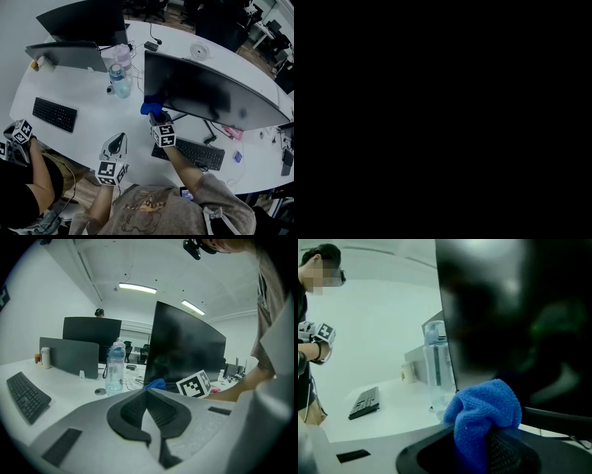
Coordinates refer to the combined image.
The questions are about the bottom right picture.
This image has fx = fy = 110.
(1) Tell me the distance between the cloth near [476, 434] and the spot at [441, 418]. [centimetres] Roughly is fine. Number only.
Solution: 22
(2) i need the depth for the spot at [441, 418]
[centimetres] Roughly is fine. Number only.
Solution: 27
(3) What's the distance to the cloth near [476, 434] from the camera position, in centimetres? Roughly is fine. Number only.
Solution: 7
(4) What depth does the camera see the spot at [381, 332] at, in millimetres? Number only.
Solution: 1817
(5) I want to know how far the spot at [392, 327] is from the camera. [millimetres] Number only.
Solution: 1911
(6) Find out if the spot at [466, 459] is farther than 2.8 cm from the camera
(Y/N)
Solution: Y
